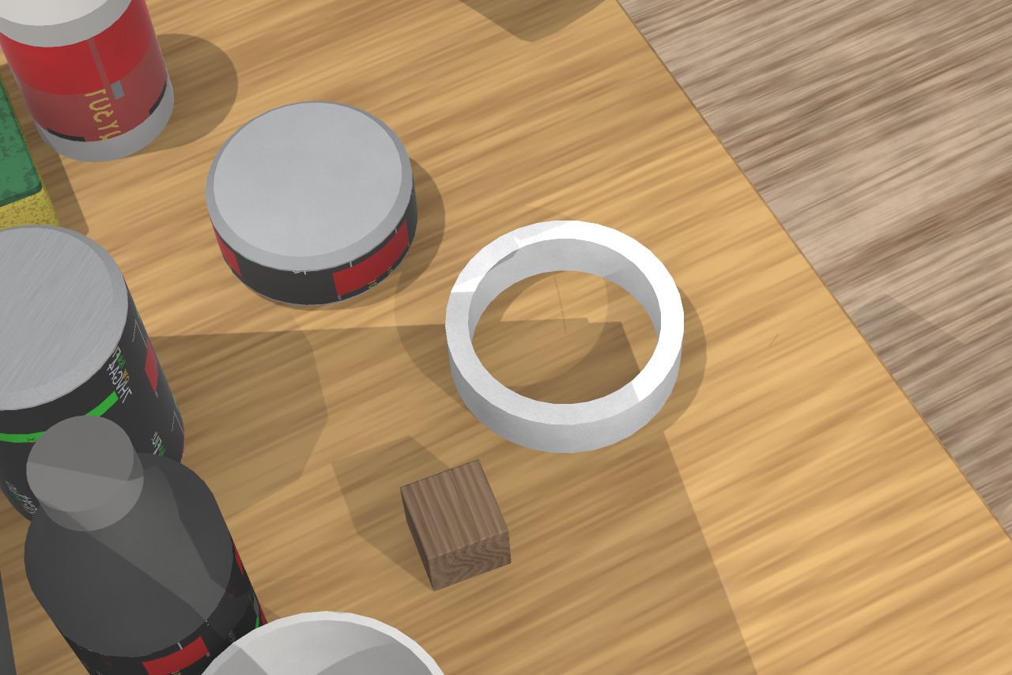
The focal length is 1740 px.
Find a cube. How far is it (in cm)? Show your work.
Pixel: (456, 525)
Opposite edges: (438, 473), (475, 575)
Span in the image = √((475 - 438)² + (575 - 473)²) = 109 px
Real span ≈ 4.1 cm
Distance = focal length × real span / span in the image = 1740 × 4.1 / 109 = 65.4 cm
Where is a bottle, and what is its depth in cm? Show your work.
Pixel: (132, 555)
Opposite edges: (32, 590), (219, 509)
Span in the image = √((219 - 32)² + (590 - 509)²) = 204 px
Real span ≈ 6.0 cm
Distance = focal length × real span / span in the image = 1740 × 6.0 / 204 = 51.2 cm
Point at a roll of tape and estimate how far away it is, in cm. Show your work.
Pixel: (565, 254)
Opposite edges: (447, 336), (682, 336)
Span in the image = 682 - 447 = 235 px
Real span ≈ 9.2 cm
Distance = focal length × real span / span in the image = 1740 × 9.2 / 235 = 68.1 cm
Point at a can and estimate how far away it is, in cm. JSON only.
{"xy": [73, 352], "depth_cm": 58.2}
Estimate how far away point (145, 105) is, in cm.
74.5
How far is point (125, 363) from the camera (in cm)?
59.9
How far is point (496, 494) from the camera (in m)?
0.672
